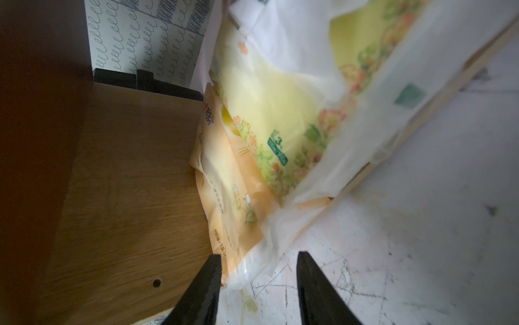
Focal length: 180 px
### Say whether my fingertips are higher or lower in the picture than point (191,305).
higher

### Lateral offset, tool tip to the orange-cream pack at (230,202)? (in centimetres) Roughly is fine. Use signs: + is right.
-2

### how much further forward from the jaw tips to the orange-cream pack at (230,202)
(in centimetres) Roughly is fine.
4

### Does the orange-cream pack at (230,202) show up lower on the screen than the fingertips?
no

